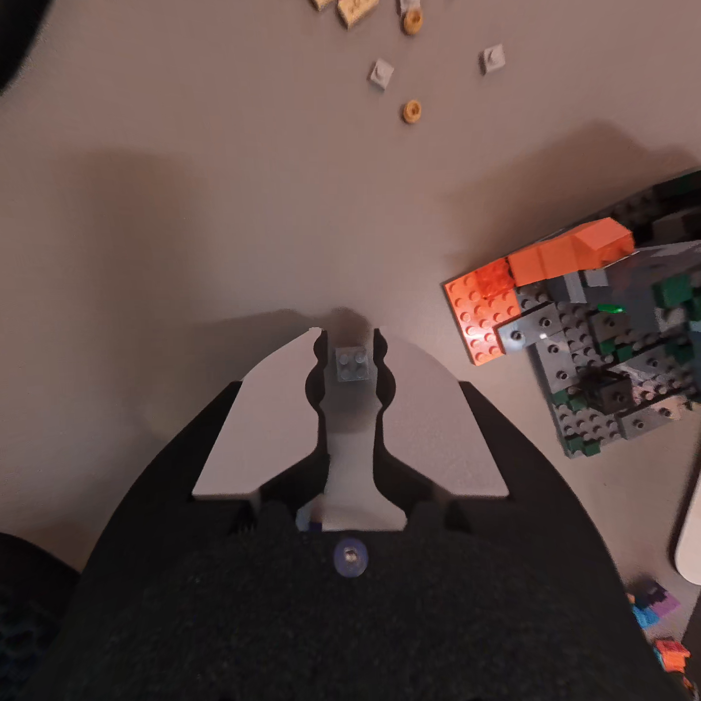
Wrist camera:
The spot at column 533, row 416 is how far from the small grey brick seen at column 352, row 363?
approx. 4.5 inches

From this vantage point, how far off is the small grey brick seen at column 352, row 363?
approx. 5.9 inches

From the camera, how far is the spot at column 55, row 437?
approx. 6.3 inches

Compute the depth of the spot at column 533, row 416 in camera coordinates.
approx. 6.8 inches

